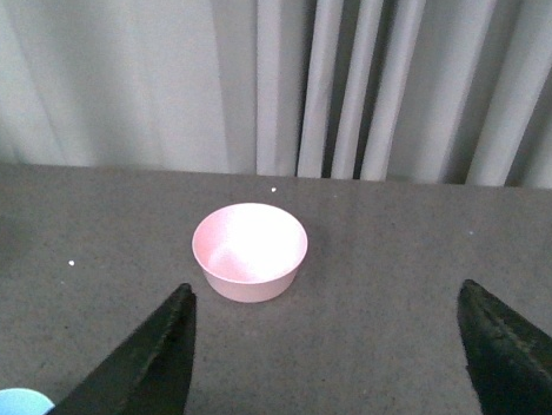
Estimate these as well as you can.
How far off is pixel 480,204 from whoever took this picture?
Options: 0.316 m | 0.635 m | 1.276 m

0.635 m

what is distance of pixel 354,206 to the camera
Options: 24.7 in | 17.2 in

24.7 in

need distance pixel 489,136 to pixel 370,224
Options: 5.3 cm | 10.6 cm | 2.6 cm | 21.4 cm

21.4 cm

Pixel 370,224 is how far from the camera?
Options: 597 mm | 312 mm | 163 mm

597 mm

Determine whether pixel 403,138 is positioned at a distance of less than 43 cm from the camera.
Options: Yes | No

No

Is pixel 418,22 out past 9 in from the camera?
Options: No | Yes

Yes

